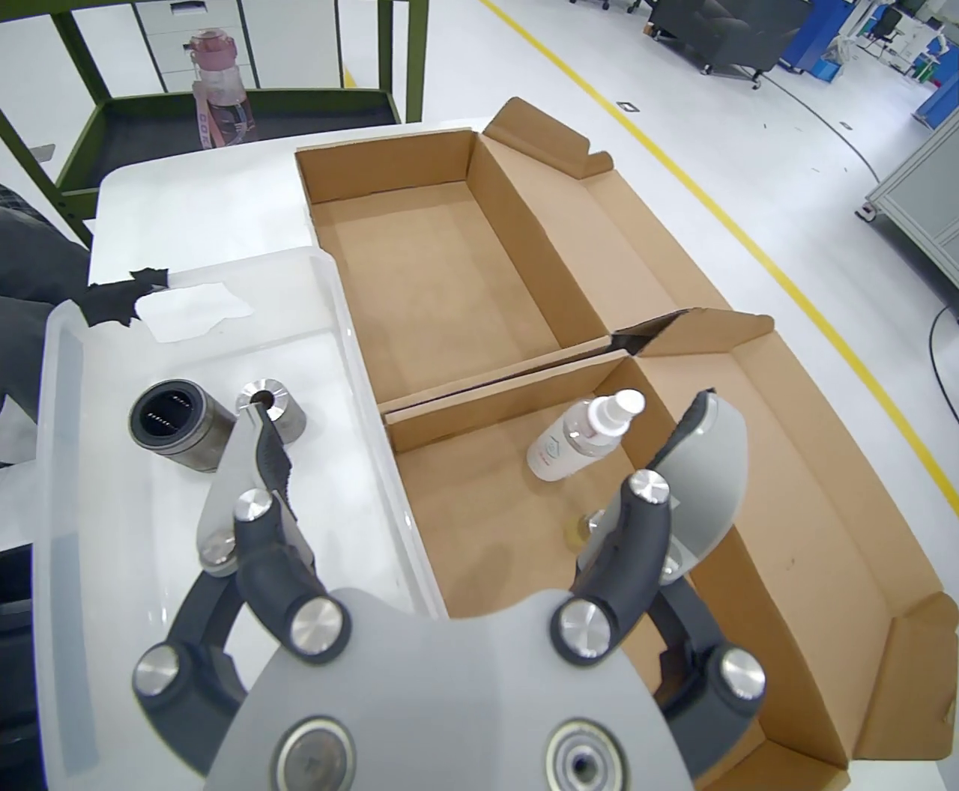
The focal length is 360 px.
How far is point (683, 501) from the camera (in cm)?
8.5
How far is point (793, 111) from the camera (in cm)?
259.0
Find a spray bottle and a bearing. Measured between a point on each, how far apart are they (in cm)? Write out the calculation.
Spray bottle: pixel (578, 440), depth ≈ 23.2 cm
Bearing: pixel (177, 434), depth ≈ 23.3 cm
Difference across the image ≈ 26.5 cm
Depth difference = 23.3 − 23.2 = 0.1 cm
Straight-line distance = √(difference across the image² + depth difference²) = √(26.5² + 0.1²) = 26.5 cm
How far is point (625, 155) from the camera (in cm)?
172.6
